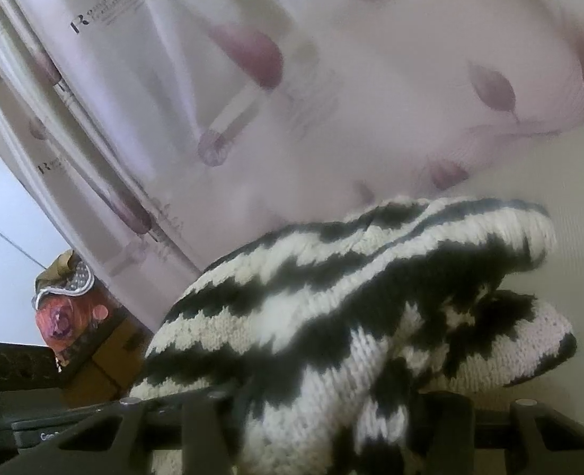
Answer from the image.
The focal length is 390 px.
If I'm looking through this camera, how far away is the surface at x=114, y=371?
44.7 inches

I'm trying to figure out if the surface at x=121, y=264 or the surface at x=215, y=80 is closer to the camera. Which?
the surface at x=215, y=80

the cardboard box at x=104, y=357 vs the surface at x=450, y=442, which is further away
the cardboard box at x=104, y=357

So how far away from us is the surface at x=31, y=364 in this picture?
9.3 inches

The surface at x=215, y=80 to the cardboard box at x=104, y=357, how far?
36.3 inches

